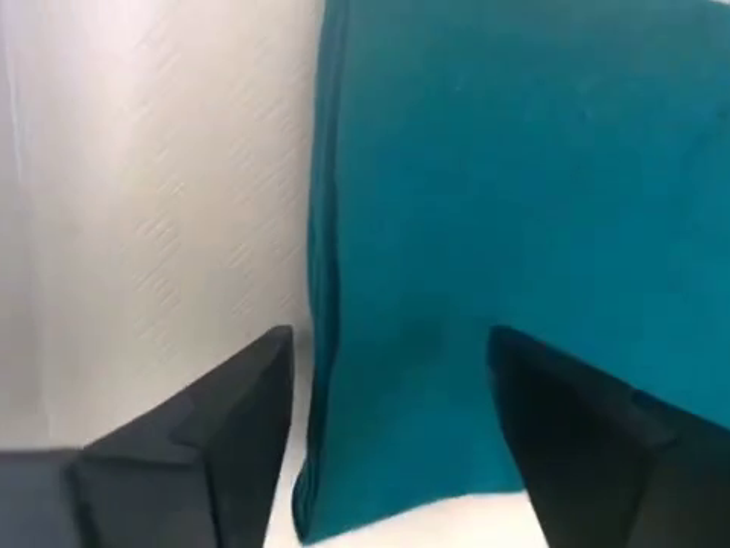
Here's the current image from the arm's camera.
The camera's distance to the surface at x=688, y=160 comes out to 11.2 cm.
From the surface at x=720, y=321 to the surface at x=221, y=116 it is 12.5 cm.
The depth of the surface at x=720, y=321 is 12.2 cm.
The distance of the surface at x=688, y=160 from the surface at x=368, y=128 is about 7.2 cm.
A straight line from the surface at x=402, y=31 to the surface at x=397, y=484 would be 10.5 cm long.
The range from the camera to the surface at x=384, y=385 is 11.8 cm.
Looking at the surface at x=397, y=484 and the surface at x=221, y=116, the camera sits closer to the surface at x=221, y=116.
